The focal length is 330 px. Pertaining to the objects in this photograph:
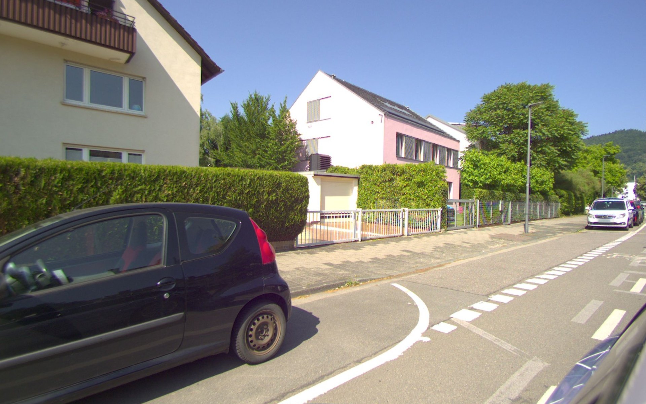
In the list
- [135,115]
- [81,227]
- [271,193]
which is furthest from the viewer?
[135,115]

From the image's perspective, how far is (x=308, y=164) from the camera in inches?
1037

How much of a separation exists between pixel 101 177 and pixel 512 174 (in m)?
21.0

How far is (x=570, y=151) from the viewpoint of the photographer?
88.3 ft

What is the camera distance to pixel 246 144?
2641 cm

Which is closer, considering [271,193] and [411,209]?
[271,193]

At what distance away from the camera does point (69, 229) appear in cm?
228

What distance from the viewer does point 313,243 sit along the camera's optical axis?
9589mm

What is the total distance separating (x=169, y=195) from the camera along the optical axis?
653 cm

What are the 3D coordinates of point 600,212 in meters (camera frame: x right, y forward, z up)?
(15.58, 18.49, -0.77)

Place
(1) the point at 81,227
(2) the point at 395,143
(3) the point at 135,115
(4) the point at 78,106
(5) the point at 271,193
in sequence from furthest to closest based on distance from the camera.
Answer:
(2) the point at 395,143, (3) the point at 135,115, (4) the point at 78,106, (5) the point at 271,193, (1) the point at 81,227

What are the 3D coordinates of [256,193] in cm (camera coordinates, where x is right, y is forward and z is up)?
(-144, 774, 11)

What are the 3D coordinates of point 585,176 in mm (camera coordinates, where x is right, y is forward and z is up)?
(26361, 33044, 2100)

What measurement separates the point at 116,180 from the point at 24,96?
8183 mm

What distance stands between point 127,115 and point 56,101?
7.06ft

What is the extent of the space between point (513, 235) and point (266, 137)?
57.8 feet

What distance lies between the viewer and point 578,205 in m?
32.5

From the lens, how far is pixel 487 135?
2939 centimetres

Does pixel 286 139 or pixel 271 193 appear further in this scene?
pixel 286 139

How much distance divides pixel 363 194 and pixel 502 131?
771 inches

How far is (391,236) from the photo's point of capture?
12.1 m

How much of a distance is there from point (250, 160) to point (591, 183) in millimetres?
32956

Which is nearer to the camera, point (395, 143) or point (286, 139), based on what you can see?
point (395, 143)
